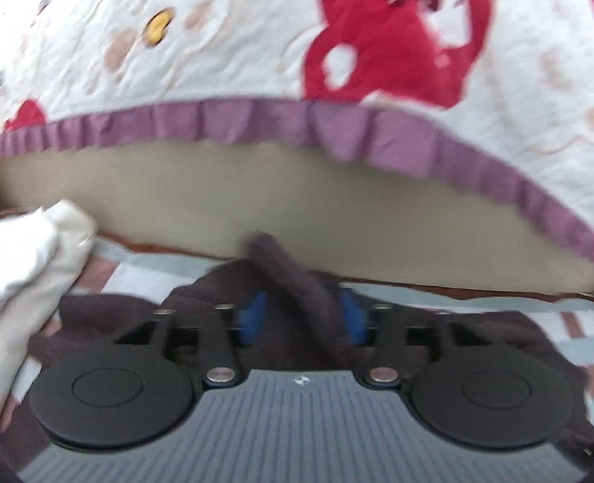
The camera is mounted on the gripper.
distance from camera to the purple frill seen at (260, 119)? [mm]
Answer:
277
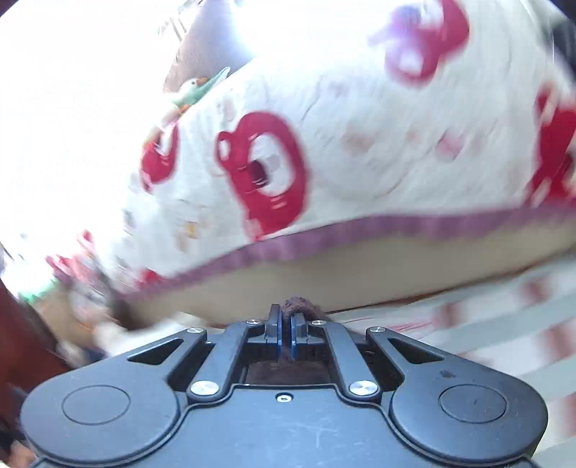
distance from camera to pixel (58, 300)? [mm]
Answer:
829
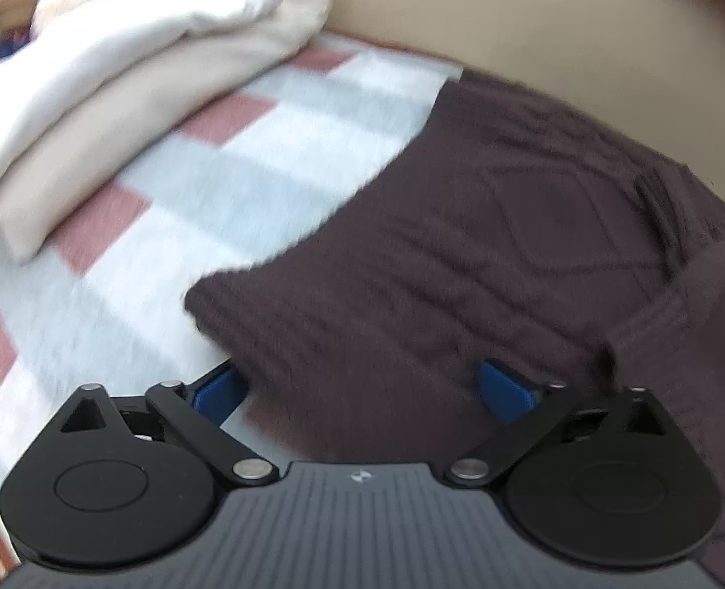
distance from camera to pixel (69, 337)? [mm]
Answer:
156
